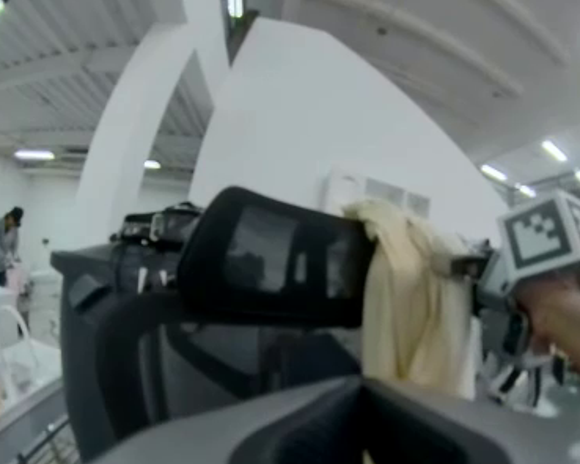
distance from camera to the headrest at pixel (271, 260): 29.6 cm
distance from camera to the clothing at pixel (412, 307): 25.7 cm
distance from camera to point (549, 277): 11.6 cm
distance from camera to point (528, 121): 345.5 cm
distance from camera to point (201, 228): 24.6 cm
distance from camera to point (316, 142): 216.3 cm
